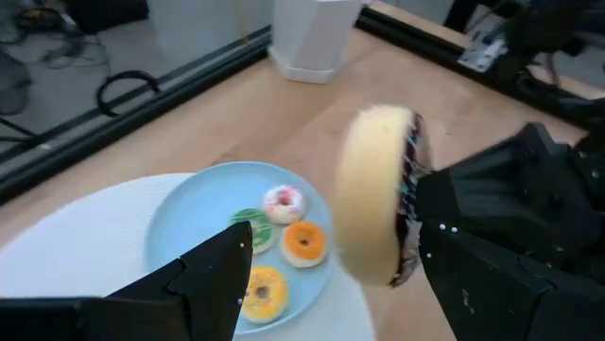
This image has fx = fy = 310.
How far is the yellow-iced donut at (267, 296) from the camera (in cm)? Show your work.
Real size ~ 4.7 cm
Opposite edges: (260, 322), (274, 269)
Apparent size = sqrt((274 - 260)**2 + (322 - 269)**2) = 55 px
Depth = focal length * real size / apparent size = 310 * 4.7 / 55 = 26.5 cm
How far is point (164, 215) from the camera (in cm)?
31.8
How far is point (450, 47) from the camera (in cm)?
62.7
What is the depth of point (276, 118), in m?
0.45
